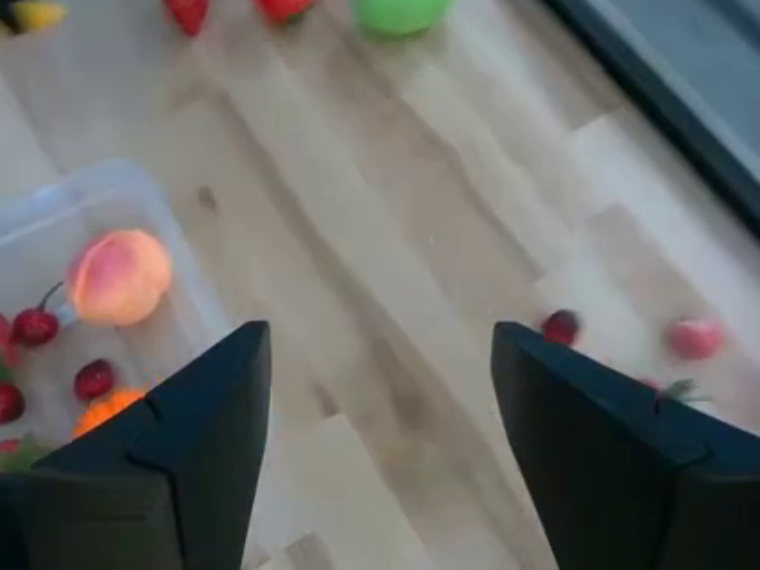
From this vantage point, how far off is the pink-orange ball at pixel <120, 276> (inches)?
roughly 11.9 inches
Is the breadth of the pink-orange ball at pixel <120, 276> smaller than 3 inches? True or false?
true
